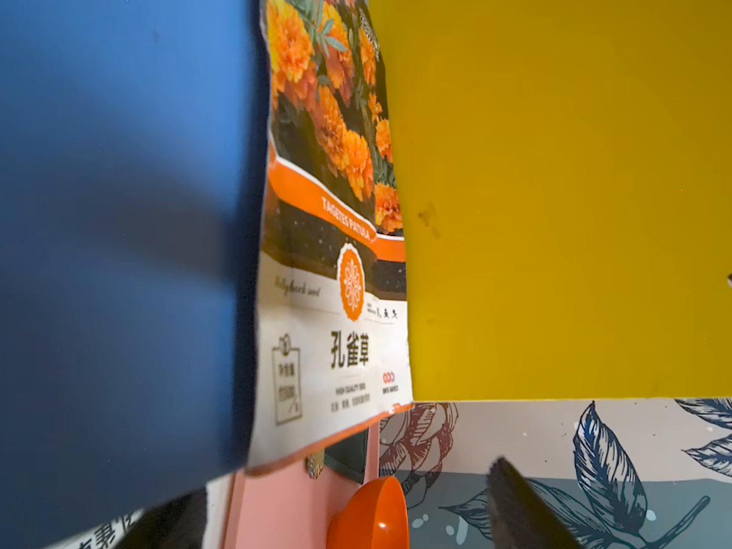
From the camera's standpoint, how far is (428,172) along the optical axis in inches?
7.92

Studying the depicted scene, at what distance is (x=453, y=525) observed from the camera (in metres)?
0.561

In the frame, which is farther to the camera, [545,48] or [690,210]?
[545,48]

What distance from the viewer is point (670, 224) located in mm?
162

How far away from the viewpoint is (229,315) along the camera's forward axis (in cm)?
8.1

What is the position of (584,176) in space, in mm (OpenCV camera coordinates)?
(90, -39, 175)

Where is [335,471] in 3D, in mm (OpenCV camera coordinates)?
(-32, 185, 438)

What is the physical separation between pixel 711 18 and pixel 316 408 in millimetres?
205

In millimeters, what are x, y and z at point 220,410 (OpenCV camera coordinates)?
(-27, 23, 77)

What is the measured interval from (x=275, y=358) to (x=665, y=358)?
0.475 feet

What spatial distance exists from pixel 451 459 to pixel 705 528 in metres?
0.264

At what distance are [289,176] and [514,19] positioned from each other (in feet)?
0.517

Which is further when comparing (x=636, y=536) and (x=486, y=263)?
(x=636, y=536)

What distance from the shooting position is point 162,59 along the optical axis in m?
0.070

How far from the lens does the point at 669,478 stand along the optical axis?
0.489 metres

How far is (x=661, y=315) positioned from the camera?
16.0 cm

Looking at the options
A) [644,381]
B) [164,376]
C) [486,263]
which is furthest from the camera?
[486,263]

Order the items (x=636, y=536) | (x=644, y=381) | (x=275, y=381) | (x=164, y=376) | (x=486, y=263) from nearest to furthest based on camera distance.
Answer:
(x=164, y=376)
(x=275, y=381)
(x=644, y=381)
(x=486, y=263)
(x=636, y=536)

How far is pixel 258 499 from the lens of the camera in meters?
0.312

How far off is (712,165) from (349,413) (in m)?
0.158

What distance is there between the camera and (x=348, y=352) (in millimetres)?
129

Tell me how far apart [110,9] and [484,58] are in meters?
0.178

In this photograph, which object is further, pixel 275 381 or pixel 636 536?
pixel 636 536
